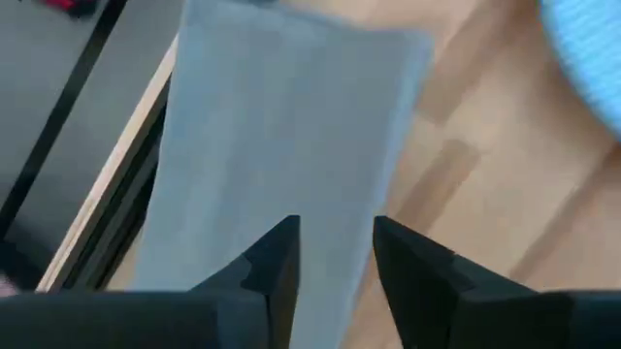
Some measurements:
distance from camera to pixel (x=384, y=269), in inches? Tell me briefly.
Looking through the camera, pixel (x=384, y=269) is about 3.8 in away.
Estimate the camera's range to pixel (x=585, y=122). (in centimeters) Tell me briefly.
In this image, the depth of pixel (x=585, y=122) is roughly 13.7 cm.
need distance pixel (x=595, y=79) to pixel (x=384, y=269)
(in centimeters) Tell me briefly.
The direct distance between pixel (x=595, y=79) and pixel (x=384, y=269) works out to 12.0 cm.
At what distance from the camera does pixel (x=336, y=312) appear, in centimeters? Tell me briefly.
The range from the camera to pixel (x=336, y=312) is 16.5 cm.
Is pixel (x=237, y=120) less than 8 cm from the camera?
no
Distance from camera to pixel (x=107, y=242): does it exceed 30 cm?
no
